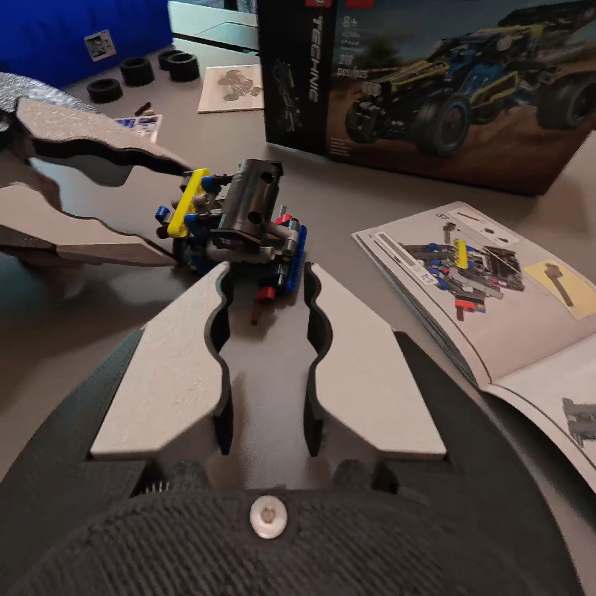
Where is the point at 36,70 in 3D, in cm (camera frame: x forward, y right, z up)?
(39.0, -35.2, 30.5)

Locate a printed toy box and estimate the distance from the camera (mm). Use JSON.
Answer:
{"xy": [465, 68], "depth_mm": 235}

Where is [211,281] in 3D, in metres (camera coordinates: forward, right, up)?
(0.112, -0.032, 0.006)

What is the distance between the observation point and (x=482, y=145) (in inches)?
10.60

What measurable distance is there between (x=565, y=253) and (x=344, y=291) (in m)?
0.230

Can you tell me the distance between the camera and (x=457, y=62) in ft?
0.764

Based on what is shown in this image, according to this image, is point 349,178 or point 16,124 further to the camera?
point 349,178

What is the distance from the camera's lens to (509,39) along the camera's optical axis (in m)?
0.217

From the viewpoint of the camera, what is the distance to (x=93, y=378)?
0.240 feet

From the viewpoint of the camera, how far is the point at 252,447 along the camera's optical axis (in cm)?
16.6

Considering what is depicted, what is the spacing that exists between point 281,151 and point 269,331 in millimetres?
217

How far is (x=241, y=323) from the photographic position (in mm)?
210

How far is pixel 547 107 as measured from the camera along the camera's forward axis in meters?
0.238

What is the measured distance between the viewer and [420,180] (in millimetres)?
305

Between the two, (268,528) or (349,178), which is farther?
(349,178)

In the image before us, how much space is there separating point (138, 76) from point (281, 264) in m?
0.413

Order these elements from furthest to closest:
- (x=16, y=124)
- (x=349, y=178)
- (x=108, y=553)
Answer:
(x=349, y=178) → (x=16, y=124) → (x=108, y=553)

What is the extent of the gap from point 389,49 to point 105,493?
301 millimetres
